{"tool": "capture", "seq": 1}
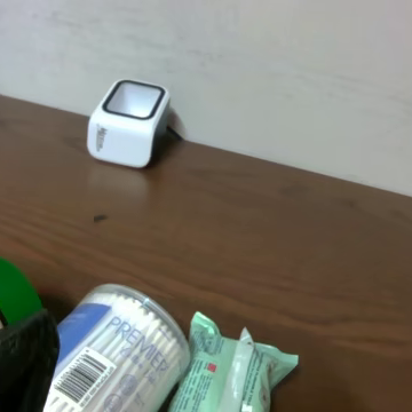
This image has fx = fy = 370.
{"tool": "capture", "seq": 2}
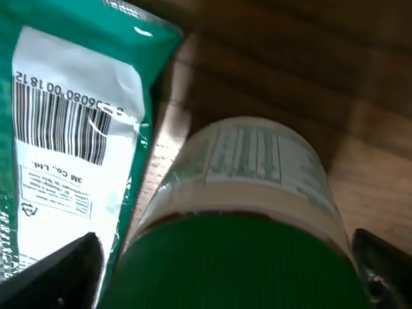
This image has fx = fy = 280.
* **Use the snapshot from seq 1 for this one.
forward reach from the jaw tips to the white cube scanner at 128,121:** 16.5 inches
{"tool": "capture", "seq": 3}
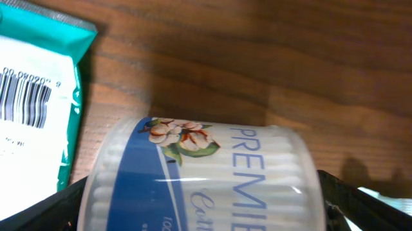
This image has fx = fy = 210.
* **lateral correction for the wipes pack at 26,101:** left
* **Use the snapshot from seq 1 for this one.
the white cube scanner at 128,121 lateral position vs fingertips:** left: 5.8 inches
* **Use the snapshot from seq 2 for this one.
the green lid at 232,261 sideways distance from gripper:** right: 0.1 inches
